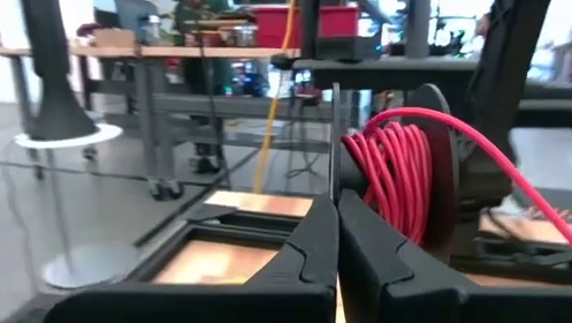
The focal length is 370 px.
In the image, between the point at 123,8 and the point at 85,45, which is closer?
the point at 85,45

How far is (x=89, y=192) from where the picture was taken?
8.699 feet

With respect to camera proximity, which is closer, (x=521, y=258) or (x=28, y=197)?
(x=521, y=258)

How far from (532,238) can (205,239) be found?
48.9cm

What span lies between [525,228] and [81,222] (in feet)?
7.49

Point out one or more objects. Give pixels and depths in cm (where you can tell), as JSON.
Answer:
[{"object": "red cord", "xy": [386, 173]}, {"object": "reel", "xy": [445, 170], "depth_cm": 12.2}]

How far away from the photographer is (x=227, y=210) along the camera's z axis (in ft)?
1.99

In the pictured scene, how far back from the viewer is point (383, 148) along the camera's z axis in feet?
0.43

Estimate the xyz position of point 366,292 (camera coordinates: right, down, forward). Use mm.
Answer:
(15, 24, 68)

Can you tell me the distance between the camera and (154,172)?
8.283ft

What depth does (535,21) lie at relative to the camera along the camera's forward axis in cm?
34.7

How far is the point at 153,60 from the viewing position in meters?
2.36

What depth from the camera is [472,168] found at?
16.04 inches

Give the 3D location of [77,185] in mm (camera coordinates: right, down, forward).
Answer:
(-1532, 172, 2776)

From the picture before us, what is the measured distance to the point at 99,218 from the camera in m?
2.25

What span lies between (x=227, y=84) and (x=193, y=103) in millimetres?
473

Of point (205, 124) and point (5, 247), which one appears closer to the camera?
point (5, 247)

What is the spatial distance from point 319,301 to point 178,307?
0.043 ft
